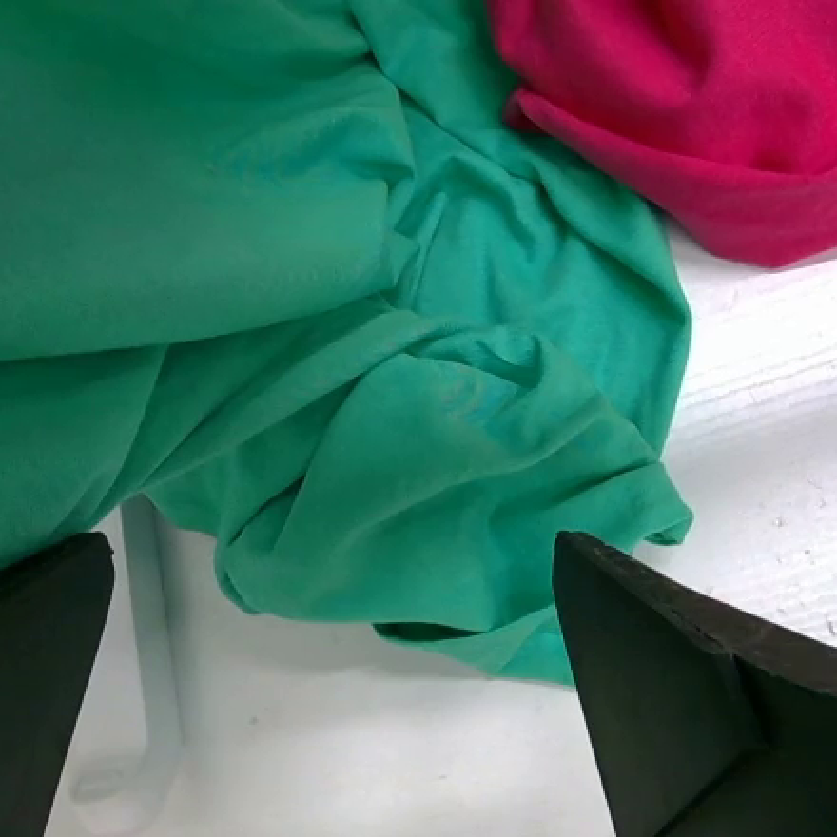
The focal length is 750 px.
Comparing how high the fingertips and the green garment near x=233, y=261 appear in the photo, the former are lower.
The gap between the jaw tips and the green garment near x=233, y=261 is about 7cm.
